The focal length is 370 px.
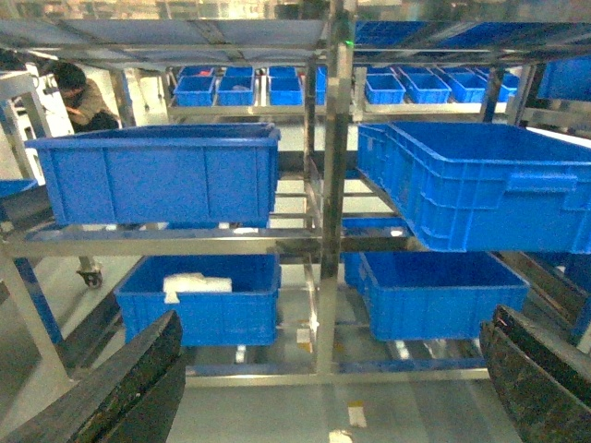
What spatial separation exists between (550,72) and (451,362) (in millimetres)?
1004

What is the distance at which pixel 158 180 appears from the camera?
2.420ft

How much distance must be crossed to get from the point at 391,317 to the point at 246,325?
1.300 feet

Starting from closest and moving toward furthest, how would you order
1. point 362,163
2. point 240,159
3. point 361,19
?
1. point 361,19
2. point 240,159
3. point 362,163

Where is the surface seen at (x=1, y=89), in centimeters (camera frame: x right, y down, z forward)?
(-89.4, -42.4, 109.7)

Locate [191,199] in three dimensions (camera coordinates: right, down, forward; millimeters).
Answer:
(-229, -65, 758)

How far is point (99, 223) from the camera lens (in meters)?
0.77

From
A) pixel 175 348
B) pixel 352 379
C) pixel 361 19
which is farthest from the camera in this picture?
pixel 352 379

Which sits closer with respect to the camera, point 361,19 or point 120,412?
point 120,412

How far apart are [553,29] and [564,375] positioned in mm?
793

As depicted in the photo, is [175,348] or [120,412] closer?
[120,412]

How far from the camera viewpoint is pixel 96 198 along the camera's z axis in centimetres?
75.0

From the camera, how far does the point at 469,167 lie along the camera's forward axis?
1.915ft

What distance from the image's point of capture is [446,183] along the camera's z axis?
1.979 feet

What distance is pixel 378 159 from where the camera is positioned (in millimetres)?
1025

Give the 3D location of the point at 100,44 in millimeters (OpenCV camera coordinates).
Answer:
(-426, -392, 773)

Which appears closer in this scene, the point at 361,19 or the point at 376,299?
the point at 361,19

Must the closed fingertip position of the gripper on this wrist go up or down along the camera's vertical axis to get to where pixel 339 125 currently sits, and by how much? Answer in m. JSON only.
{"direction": "up", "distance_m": 0.197}

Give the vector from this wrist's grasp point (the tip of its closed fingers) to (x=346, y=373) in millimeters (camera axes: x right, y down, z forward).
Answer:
(99, 341, 857)

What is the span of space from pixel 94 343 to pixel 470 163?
1.08 m

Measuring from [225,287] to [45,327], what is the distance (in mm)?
418

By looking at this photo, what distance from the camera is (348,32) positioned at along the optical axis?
58.1 centimetres

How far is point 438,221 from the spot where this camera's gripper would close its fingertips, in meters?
0.58

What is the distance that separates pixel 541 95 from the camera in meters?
1.24

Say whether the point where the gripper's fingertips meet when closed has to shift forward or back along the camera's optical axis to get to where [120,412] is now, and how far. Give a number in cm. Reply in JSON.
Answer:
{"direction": "back", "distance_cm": 2.7}

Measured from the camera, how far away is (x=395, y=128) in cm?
87.2

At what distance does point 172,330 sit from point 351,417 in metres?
1.20
